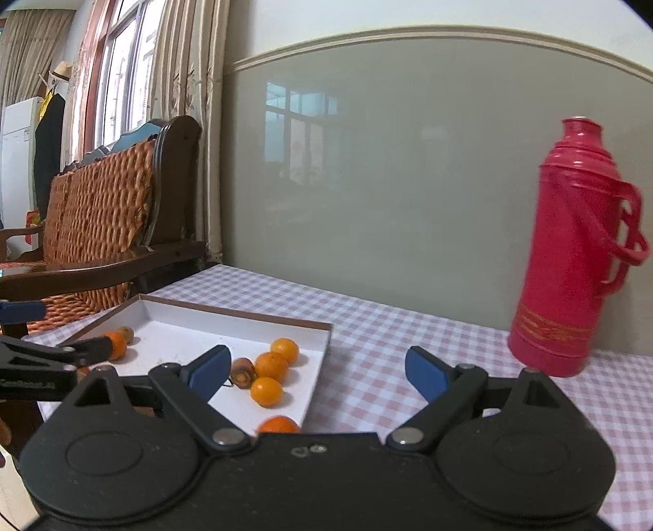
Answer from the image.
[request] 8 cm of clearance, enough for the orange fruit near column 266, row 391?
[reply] yep
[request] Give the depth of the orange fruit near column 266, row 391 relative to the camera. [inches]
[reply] 11.6 in
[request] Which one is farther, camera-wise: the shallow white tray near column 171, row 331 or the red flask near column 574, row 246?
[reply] the shallow white tray
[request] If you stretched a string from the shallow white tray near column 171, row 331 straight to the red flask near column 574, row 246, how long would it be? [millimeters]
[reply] 585 mm
